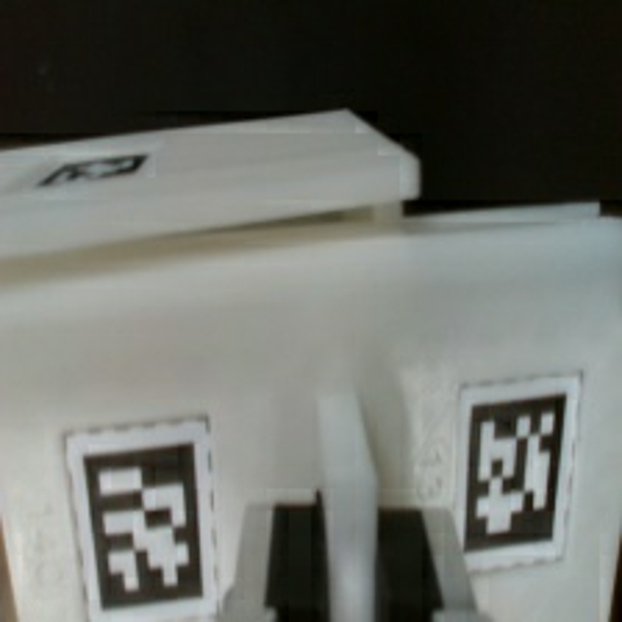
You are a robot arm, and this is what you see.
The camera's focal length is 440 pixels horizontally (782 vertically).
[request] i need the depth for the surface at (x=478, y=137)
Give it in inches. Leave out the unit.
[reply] 5.4
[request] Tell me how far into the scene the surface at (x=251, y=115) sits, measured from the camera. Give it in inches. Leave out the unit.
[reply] 5.0
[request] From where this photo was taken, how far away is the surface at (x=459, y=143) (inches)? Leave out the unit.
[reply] 5.4
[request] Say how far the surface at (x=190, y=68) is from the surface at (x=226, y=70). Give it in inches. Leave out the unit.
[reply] 0.4
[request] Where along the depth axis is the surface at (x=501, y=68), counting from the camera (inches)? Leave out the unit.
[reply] 5.3
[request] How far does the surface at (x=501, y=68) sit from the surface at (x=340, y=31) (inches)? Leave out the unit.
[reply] 2.0
